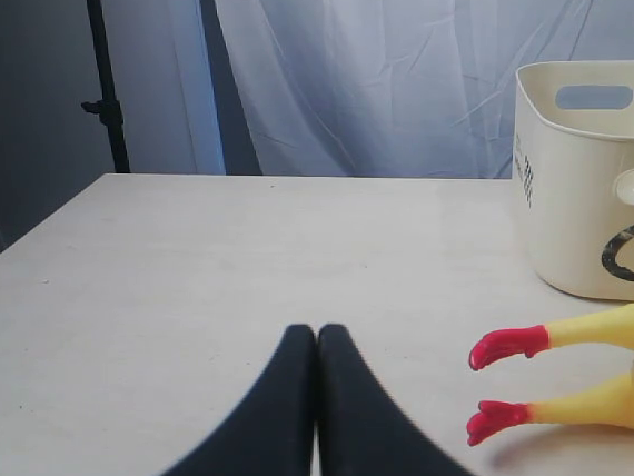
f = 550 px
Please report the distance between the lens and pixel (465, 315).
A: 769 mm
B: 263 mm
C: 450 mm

C

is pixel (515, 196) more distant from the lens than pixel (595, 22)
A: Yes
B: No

B

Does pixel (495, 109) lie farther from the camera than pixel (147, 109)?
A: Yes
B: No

B

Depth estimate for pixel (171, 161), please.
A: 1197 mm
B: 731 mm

A

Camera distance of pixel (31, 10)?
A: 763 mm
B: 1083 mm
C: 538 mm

B

